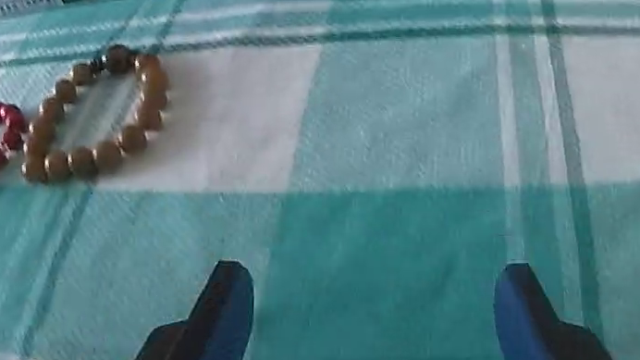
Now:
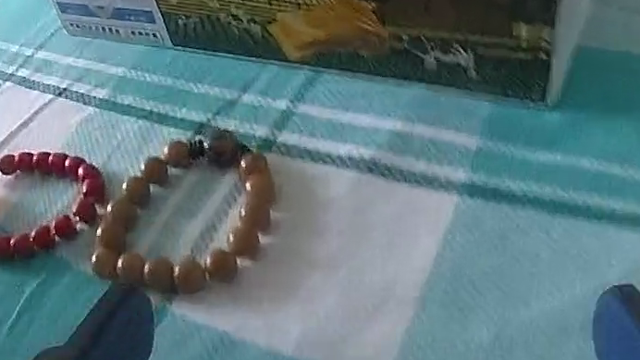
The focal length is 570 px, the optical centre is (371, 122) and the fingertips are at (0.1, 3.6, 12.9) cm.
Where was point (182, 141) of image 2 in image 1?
[84, 63]
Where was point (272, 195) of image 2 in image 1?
[165, 81]
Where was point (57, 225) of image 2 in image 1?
out of view
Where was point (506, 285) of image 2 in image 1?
[374, 97]
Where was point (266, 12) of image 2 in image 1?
out of view
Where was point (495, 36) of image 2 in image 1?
out of view
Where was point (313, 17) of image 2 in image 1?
out of view
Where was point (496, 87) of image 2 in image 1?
out of view
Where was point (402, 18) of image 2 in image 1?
out of view
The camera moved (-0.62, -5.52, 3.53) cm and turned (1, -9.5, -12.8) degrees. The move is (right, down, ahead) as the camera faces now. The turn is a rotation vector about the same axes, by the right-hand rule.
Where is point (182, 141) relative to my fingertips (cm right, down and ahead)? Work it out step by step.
Same point in image 1: (84, 63)
Lens distortion: too large to triangulate
Estimated depth ≈ 22.2 cm
Right of the camera ≈ -7.6 cm
Down from the camera ≈ 0.8 cm
From the fingertips = (right, down, depth) - fingertips = (-7.6, 0.8, 22.2) - (0.1, 3.6, 12.9) = (-7.7, -2.8, 9.3) cm
Between the fingers? no
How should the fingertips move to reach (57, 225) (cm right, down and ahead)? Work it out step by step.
Same point in image 1: out of view, so can't triangulate
Estimated depth ≈ 19.7 cm
Right of the camera ≈ -12.3 cm
Down from the camera ≈ 4.0 cm
From the fingertips = (right, down, depth) - fingertips = (-12.3, 4.0, 19.7) - (0.1, 3.6, 12.9) = (-12.4, 0.4, 6.8) cm
Between the fingers? no
